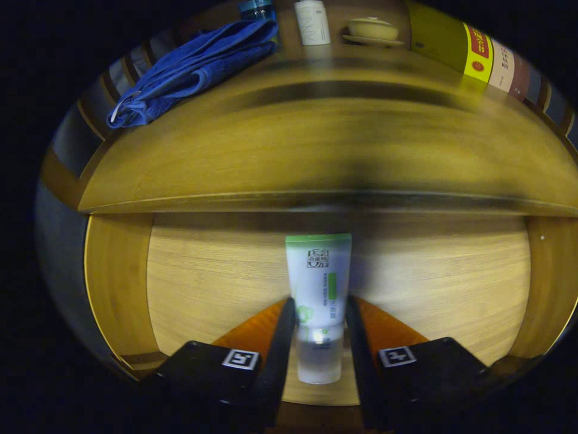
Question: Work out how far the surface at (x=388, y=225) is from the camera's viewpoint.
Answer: It's 5.3 in away.

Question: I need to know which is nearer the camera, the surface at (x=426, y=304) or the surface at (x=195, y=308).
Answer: Looks like the surface at (x=426, y=304).

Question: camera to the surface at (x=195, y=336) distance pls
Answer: About 5.8 in.

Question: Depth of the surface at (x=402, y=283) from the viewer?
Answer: It's 4.7 in away.

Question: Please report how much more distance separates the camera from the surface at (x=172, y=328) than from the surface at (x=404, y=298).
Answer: Looks like 1.6 in.

